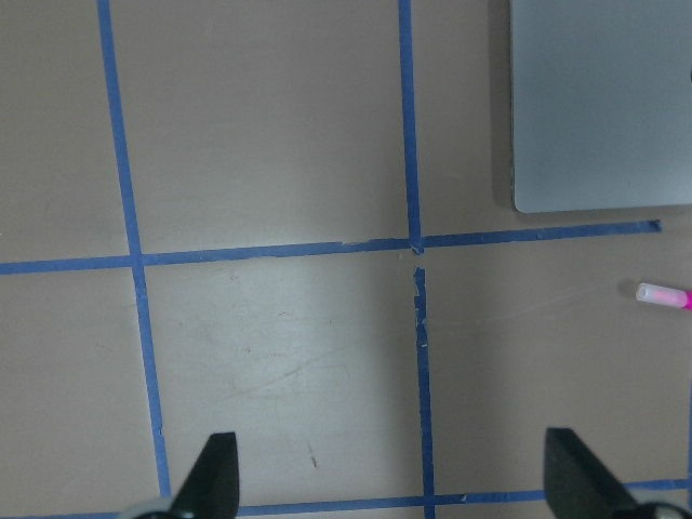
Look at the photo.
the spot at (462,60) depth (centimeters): 40.6
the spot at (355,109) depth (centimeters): 41.3
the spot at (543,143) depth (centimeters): 40.8
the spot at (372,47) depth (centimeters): 40.6
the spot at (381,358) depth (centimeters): 44.4
